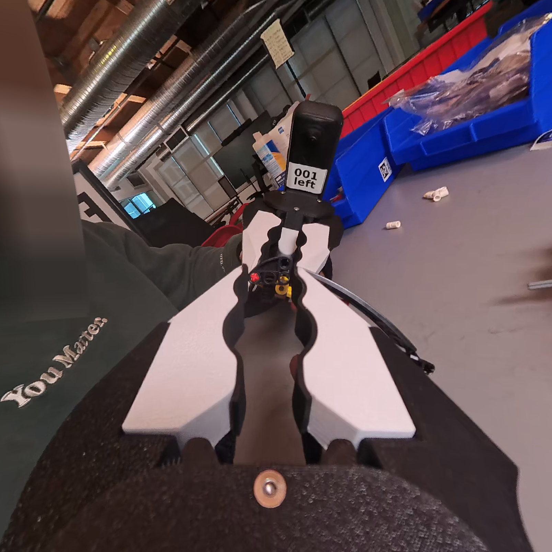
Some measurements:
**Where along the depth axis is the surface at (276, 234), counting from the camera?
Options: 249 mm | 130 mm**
249 mm

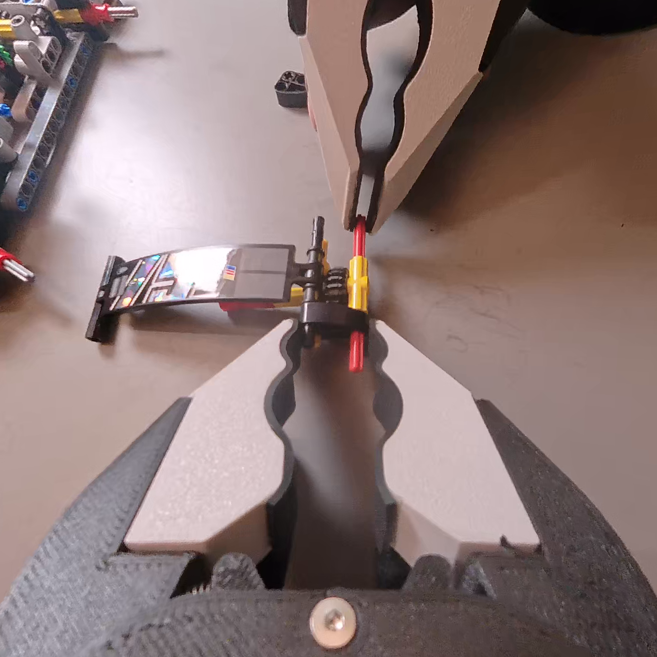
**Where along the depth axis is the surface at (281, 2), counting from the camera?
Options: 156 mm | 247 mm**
247 mm

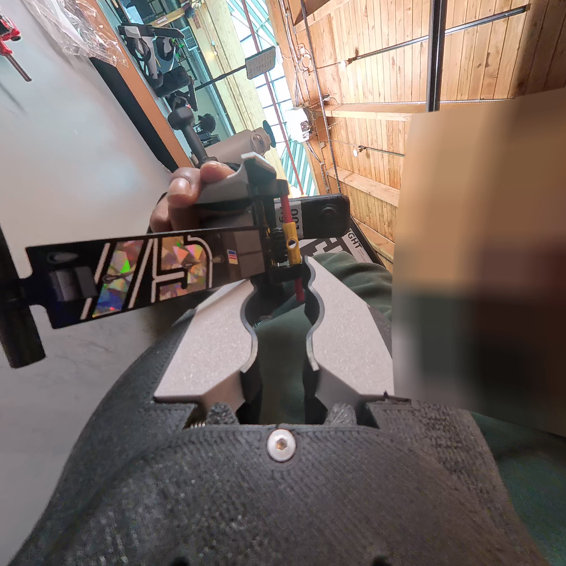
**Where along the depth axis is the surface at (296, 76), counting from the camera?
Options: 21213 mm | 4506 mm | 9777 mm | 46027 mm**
4506 mm

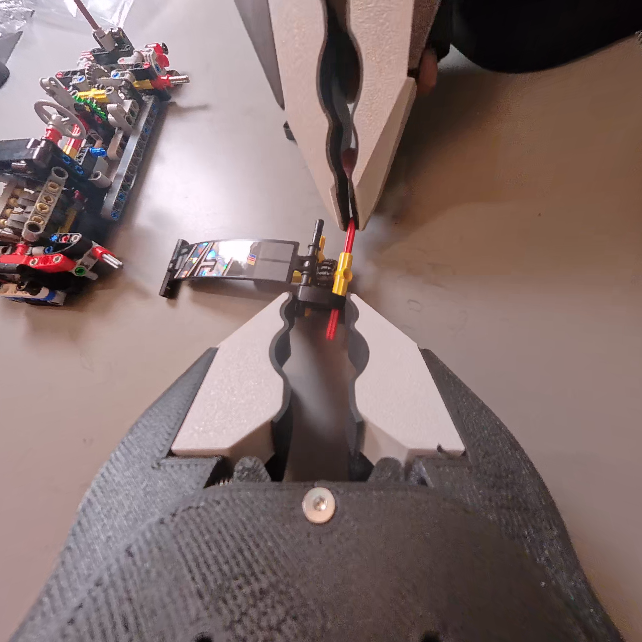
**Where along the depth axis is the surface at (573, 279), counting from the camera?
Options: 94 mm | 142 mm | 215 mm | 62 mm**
142 mm

